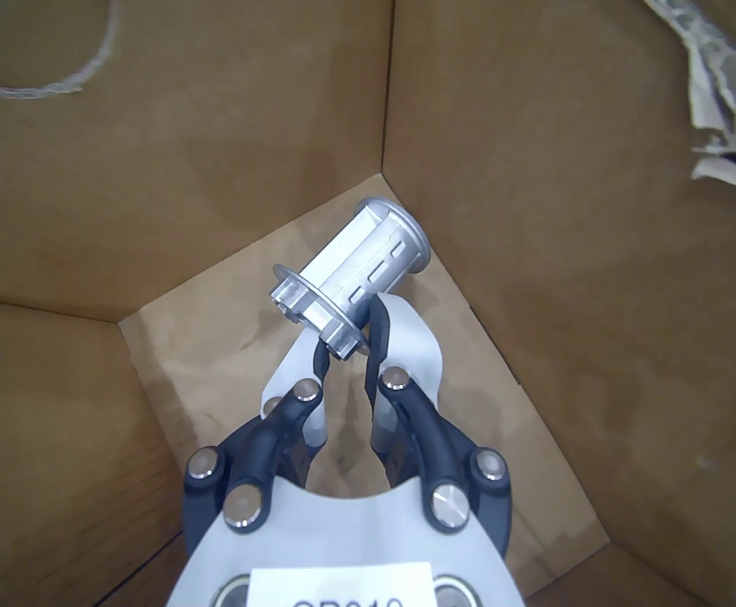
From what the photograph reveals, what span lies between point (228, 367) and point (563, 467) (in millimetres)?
216

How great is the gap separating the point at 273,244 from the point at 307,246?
24 mm

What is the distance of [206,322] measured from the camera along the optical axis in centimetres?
18.4

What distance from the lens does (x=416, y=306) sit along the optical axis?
179 mm

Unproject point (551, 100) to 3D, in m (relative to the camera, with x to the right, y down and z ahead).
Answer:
(0.057, -0.060, 0.076)

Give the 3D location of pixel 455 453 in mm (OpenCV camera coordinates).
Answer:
(24, 37, 69)

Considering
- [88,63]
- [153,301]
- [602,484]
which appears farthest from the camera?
[153,301]

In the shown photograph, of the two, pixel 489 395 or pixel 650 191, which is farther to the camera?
pixel 489 395

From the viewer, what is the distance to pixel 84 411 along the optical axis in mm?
127

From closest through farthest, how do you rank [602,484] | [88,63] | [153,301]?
[88,63], [602,484], [153,301]

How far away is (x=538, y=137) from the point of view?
87mm

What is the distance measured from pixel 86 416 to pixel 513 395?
0.229 metres

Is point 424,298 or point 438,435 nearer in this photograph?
point 438,435

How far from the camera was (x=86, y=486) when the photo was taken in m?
0.109

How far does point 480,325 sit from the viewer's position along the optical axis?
0.575 feet

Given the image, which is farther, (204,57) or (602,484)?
(602,484)

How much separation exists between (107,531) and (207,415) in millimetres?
74

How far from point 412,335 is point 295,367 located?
0.043 metres

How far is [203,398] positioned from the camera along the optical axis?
17.7 centimetres

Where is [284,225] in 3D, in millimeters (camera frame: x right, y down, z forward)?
(-53, -53, 191)

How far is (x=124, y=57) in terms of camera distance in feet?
0.206

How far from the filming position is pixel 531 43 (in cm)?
7.2

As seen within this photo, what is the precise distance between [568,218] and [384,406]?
0.089m
